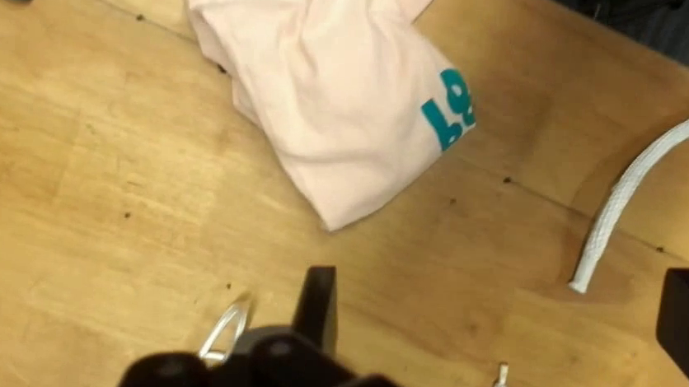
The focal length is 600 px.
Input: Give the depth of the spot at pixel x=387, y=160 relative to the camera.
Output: 43.3 cm
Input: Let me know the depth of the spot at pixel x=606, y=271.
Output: 48.7 cm
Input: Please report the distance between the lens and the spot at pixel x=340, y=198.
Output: 43.9 cm
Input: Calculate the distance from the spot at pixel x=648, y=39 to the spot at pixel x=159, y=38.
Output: 127.8 cm
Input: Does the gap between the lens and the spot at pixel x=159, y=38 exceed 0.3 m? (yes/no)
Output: Yes
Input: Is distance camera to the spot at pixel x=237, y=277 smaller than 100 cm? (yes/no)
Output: Yes
